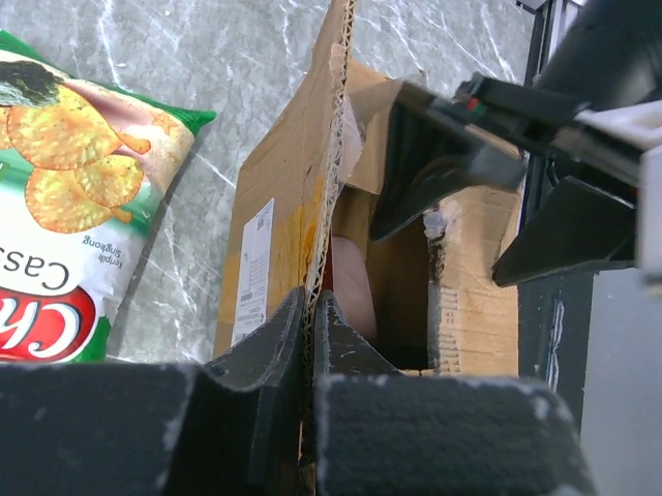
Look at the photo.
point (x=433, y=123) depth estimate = 15.6 cm
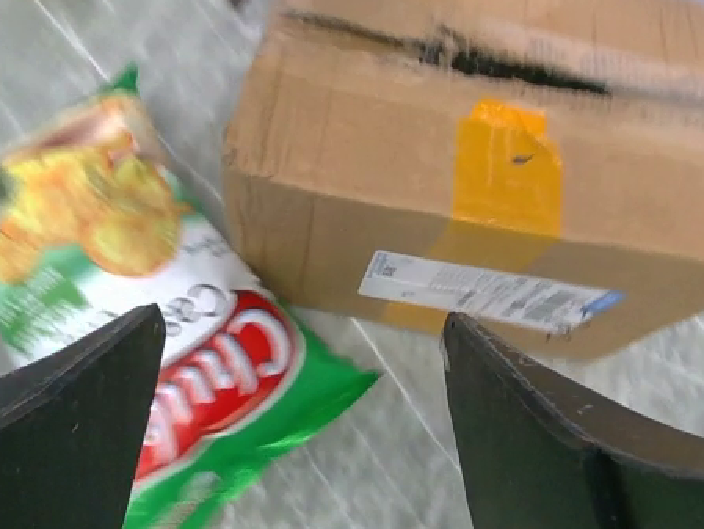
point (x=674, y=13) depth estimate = 32.3 cm
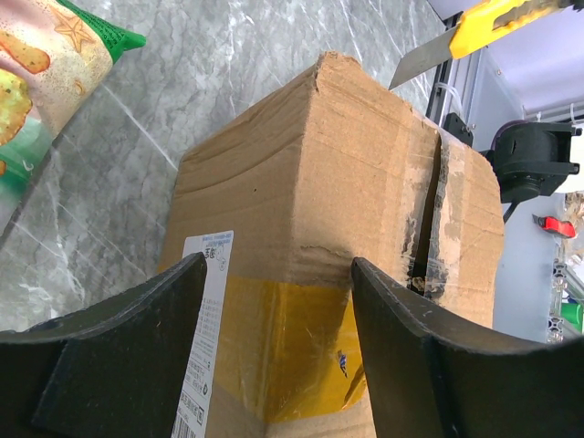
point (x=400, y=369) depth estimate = 8.3 cm
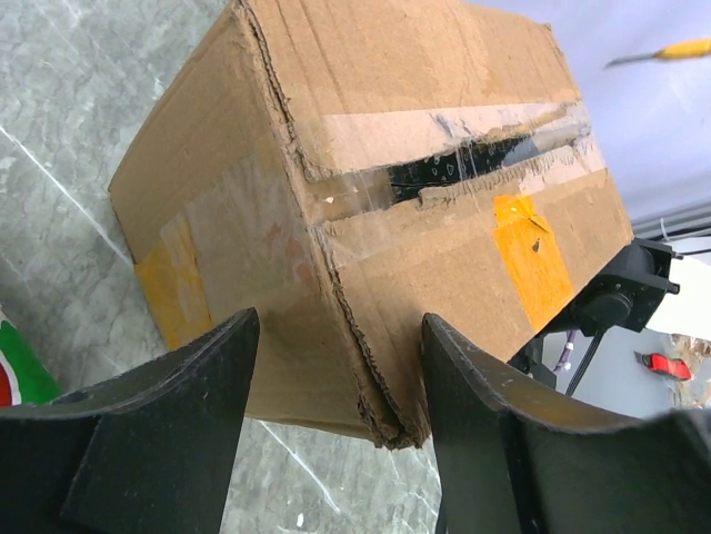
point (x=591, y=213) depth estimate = 25.3 cm
